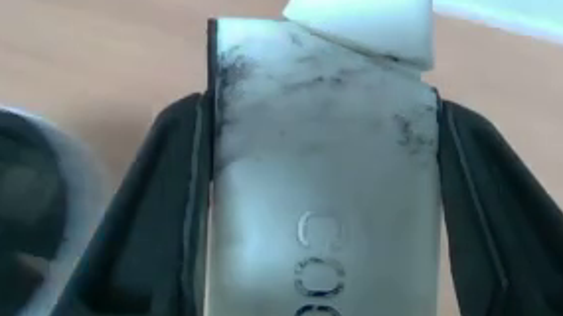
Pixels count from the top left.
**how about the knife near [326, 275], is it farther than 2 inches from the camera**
yes

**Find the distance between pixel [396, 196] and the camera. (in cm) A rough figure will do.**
12

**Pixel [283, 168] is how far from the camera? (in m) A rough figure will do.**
0.12

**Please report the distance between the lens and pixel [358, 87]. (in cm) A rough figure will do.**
12

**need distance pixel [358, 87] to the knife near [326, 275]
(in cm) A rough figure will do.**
4

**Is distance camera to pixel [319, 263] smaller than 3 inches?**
no

